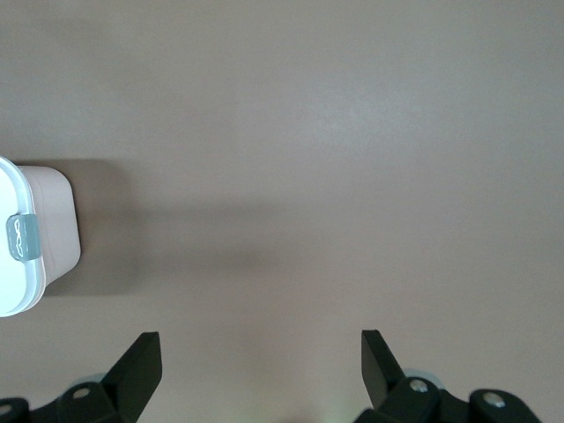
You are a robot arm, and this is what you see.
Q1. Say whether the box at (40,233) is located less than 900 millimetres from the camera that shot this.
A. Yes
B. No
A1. A

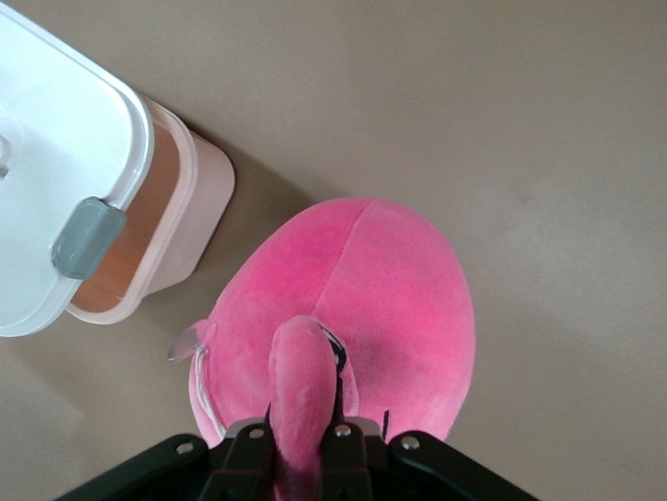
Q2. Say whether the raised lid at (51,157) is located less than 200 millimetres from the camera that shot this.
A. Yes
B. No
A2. B

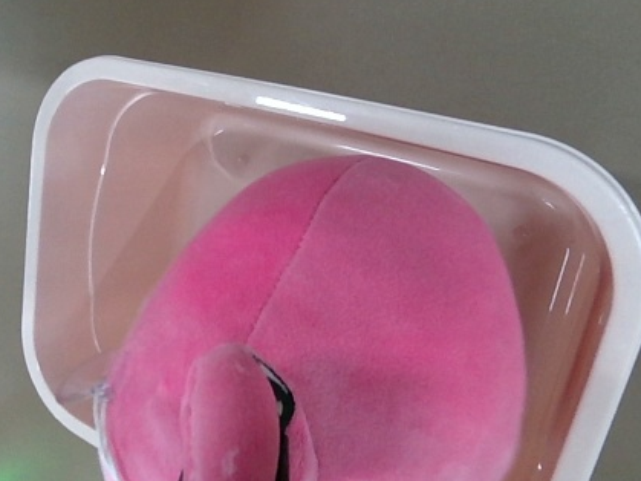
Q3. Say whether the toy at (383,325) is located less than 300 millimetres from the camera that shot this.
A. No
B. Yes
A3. B

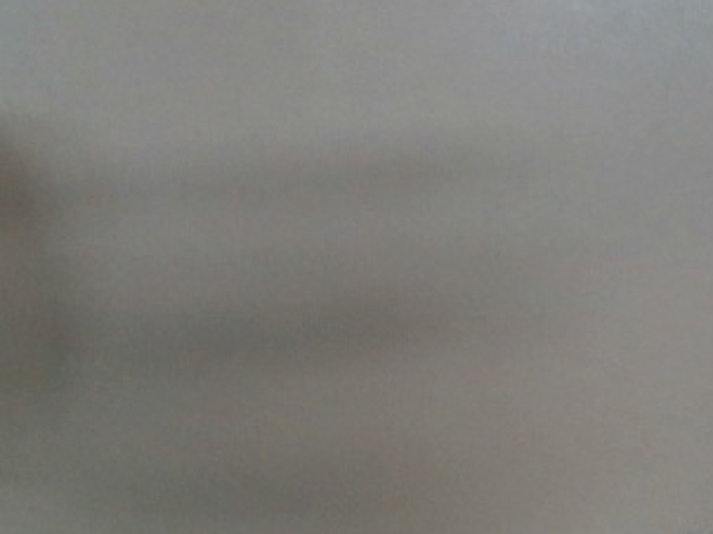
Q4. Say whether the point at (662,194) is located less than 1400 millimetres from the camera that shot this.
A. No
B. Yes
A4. B

